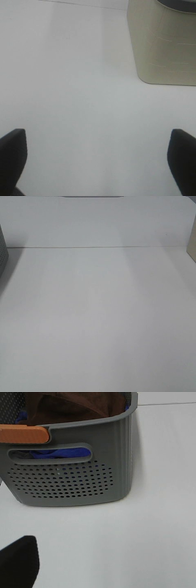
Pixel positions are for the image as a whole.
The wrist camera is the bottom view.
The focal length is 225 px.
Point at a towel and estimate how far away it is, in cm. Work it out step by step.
Pixel: (71, 403)
Edges: (26, 408), (124, 408)
Apparent size = 124 - 26 = 98 px
Real size ≈ 21.3 cm
Distance = focal length × real size / apparent size = 225 × 21.3 / 98 = 48.9 cm
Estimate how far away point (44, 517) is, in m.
0.433
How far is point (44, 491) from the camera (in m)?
0.403
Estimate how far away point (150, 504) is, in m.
0.445
